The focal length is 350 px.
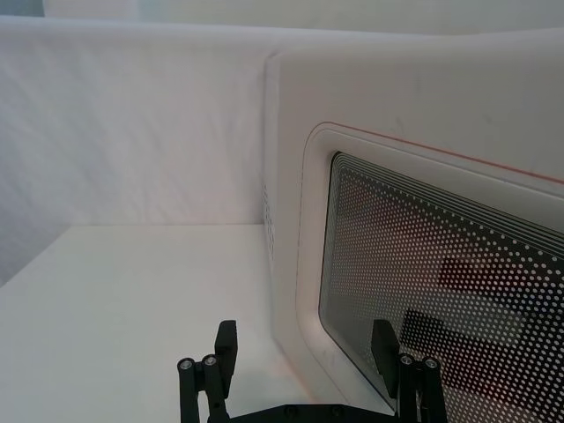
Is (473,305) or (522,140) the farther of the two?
(473,305)

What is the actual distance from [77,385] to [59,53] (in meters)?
0.41

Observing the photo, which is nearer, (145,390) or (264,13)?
(145,390)

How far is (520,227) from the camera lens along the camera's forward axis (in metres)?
0.12

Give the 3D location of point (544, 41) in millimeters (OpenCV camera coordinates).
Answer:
(75, -50, 101)

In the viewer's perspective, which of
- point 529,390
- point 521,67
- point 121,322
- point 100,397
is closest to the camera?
point 521,67

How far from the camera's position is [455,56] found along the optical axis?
12.5cm

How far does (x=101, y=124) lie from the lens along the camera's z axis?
49.3 cm

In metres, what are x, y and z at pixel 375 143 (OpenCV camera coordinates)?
(0.044, -0.033, 0.169)

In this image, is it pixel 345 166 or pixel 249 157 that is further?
pixel 249 157

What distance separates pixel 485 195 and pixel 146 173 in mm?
497

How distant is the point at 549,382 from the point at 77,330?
37.3cm

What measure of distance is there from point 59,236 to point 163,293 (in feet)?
0.75

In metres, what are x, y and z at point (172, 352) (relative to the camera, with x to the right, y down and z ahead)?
(-0.105, 0.131, 0.324)

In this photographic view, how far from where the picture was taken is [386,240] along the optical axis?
0.612 feet

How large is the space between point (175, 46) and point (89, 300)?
0.34m

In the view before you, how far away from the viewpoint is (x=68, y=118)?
1.589ft

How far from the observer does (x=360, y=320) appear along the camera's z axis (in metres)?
0.22

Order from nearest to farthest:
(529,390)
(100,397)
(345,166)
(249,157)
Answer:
(529,390) → (345,166) → (100,397) → (249,157)

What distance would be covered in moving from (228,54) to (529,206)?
451 mm

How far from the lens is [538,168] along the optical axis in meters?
0.10

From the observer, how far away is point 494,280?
0.13 m

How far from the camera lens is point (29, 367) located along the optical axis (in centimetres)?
29.9
